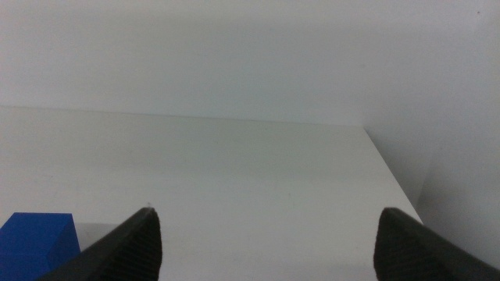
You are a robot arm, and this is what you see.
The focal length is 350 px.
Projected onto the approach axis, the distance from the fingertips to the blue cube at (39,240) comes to 13.3 centimeters.
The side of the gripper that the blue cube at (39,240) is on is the left.
